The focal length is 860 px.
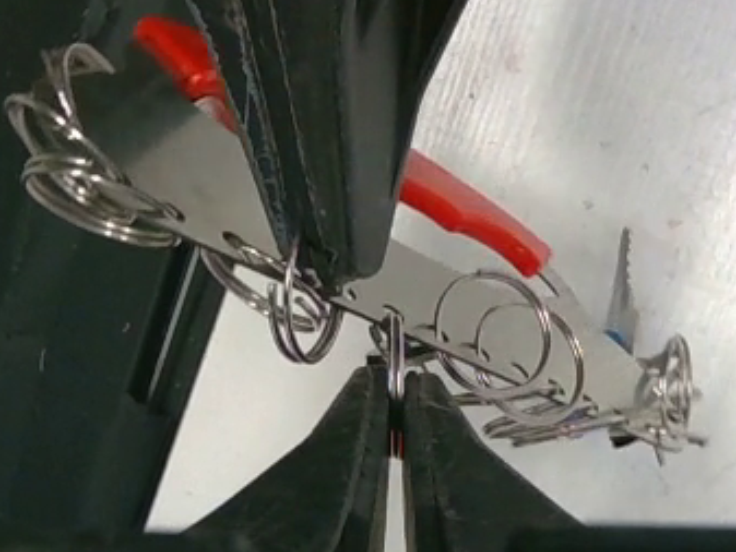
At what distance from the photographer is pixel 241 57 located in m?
0.104

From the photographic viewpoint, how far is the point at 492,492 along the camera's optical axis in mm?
90

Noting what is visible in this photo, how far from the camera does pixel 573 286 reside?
0.274 metres

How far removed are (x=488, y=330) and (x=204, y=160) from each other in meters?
0.060

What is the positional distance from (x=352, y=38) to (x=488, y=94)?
0.612 ft

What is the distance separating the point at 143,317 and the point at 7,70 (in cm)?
10.8

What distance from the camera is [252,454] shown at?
31.4 cm

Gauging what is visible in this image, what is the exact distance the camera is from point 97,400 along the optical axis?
0.335 metres

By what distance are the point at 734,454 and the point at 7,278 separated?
27.2cm

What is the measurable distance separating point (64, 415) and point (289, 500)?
0.276m

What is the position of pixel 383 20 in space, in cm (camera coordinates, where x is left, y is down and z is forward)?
(-0.2, -3.3, 11.2)

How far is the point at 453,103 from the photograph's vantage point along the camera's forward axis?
0.284 meters

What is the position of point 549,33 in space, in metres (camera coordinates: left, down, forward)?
(-0.058, -0.077, 0.272)

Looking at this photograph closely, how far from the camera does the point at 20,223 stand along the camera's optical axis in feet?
1.105

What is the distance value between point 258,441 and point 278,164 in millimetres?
214

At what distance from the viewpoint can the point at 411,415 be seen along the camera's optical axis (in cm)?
11.9

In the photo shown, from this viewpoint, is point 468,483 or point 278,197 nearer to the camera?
point 468,483

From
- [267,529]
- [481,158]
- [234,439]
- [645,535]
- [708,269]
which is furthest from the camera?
[234,439]

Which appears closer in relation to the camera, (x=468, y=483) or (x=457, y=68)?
(x=468, y=483)

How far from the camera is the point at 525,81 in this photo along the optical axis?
0.275 m

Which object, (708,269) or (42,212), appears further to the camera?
(42,212)

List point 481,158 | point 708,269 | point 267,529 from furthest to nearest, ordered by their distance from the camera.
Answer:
point 481,158 → point 708,269 → point 267,529

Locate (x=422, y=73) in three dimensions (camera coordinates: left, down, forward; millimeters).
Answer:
(-8, -30, 126)
